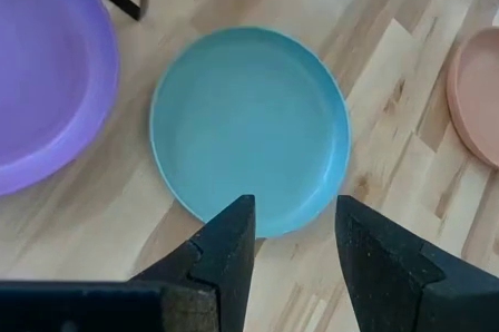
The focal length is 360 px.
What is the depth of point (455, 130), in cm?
44.1
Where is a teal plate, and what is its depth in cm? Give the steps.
Pixel: (247, 123)
Edges: (152, 101), (348, 158)
Size in pixels = sqrt((348 - 152)^2 + (158 - 101)^2) = 204 px
Physical size: about 18.8 cm
Depth = focal length * physical size / size in pixels = 360 * 18.8 / 204 = 33.2 cm
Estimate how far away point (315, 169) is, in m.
0.354
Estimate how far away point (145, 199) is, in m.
0.290
